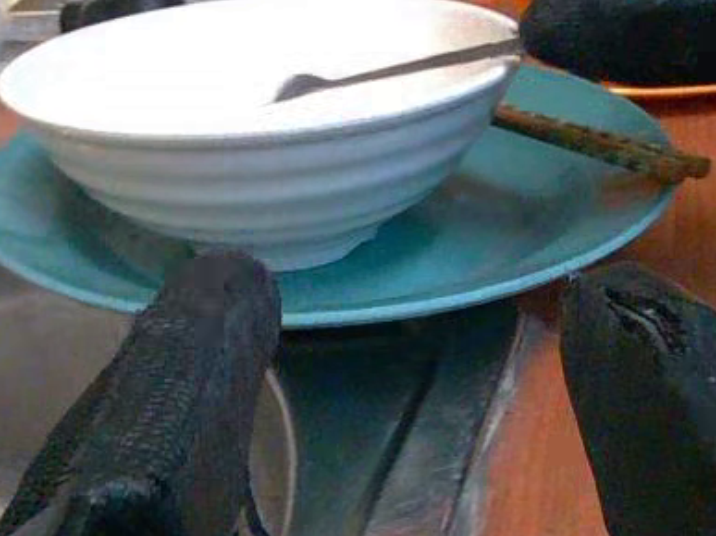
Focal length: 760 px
Which has the larger distance to the camera, pixel (328,95) or pixel (470,472)?

pixel (328,95)

Estimate how far pixel (607,21) lies from the brown stick at (604,143) in the physical scene. I need it in cm.

6.4

How far into the scene is the brown stick at (604,143), counting from the camera, in cm?

22.7

Please estimate how far pixel (470,342) lies from pixel (320,455). I need it in cm.

5.4

